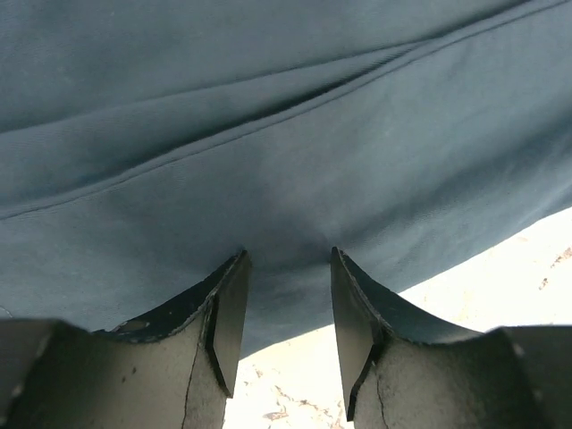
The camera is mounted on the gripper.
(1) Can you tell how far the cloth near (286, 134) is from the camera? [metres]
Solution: around 0.133 m
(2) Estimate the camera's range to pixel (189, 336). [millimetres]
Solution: around 69 mm
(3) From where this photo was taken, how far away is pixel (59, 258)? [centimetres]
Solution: around 13.2 cm
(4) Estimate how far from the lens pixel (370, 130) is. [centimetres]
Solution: around 14.1 cm
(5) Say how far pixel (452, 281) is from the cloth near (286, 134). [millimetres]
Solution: around 118 mm
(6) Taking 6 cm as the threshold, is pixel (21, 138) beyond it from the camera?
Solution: yes
